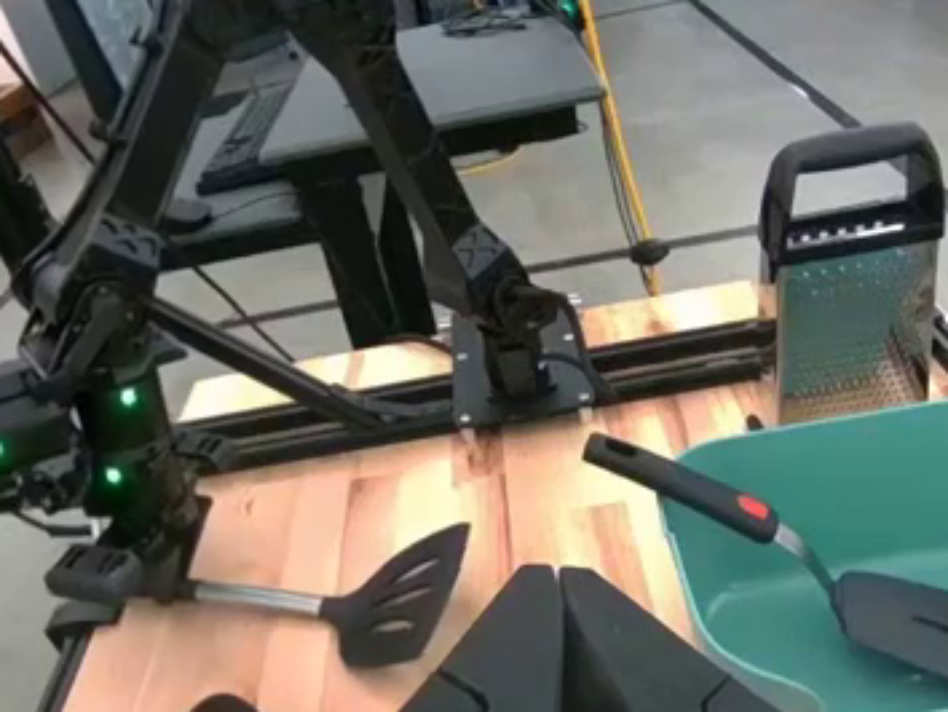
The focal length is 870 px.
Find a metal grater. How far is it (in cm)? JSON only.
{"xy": [855, 271], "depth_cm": 59.0}
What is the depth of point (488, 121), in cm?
111.6
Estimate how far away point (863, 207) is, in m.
0.59
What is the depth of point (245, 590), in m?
0.67
